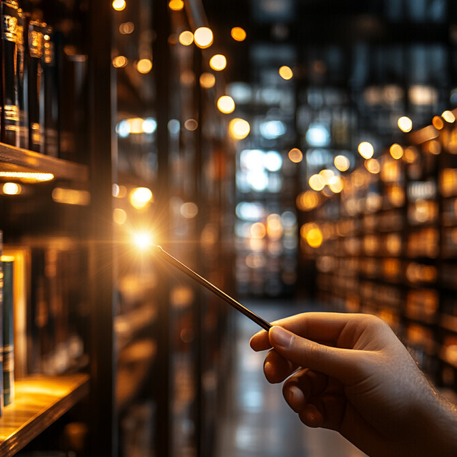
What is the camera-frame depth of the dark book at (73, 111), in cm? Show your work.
Edges: (73, 46), (73, 161)
Real size across the view ≈ 24.9 cm
Size in the image = 161 − 46 = 115 px
Focal length ≈ 580 px
Depth = focal length × real size ÷ size in the image = 580 × 24.9 ÷ 115 = 125.6 cm
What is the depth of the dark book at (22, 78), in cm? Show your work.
Edges: (21, 8), (24, 148)
Real size across the view ≈ 24.8 cm
Size in the image = √((24 − 21)² + (148 − 8)²) = 140 px
Depth = focal length × real size ÷ size in the image = 580 × 24.8 ÷ 140 = 102.7 cm
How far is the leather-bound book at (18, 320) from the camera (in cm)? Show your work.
Edges: (15, 247), (15, 376)
Real size across the view ≈ 29.1 cm
Size in the image = 376 − 247 = 129 px
Depth = focal length × real size ÷ size in the image = 580 × 29.1 ÷ 129 = 130.8 cm
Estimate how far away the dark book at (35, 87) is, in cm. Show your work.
Edges: (36, 20), (35, 151)
Real size across the view ≈ 24.8 cm
Size in the image = √((36 − 35)² + (151 − 20)²) = 131 px
Depth = focal length × real size ÷ size in the image = 580 × 24.8 ÷ 131 = 109.8 cm
